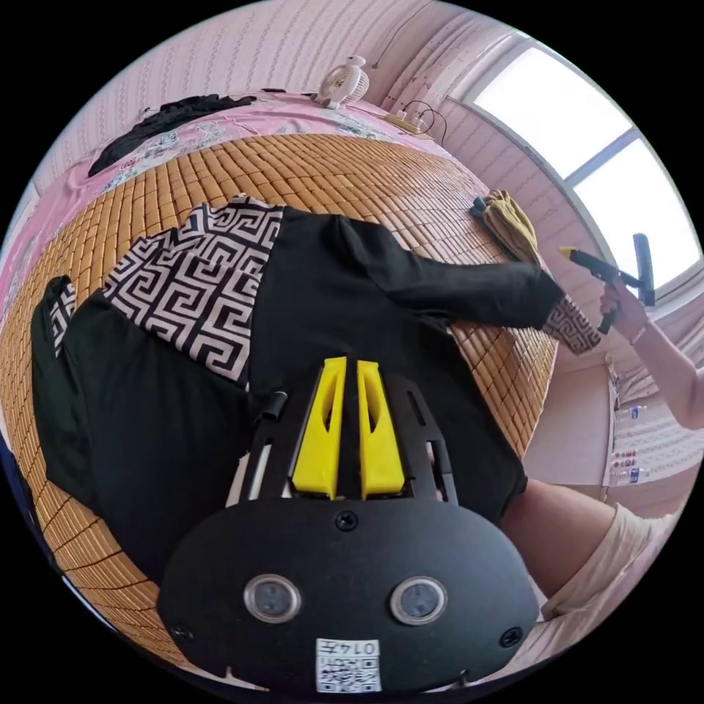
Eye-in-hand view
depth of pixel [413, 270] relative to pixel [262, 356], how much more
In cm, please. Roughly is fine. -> 11 cm
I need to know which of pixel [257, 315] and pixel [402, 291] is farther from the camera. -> pixel [402, 291]
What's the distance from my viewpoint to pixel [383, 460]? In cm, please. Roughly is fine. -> 7 cm
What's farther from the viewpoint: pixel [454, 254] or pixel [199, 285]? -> pixel [454, 254]
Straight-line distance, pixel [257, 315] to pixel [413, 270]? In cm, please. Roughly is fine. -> 23 cm
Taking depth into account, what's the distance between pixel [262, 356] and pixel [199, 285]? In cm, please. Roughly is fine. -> 10 cm
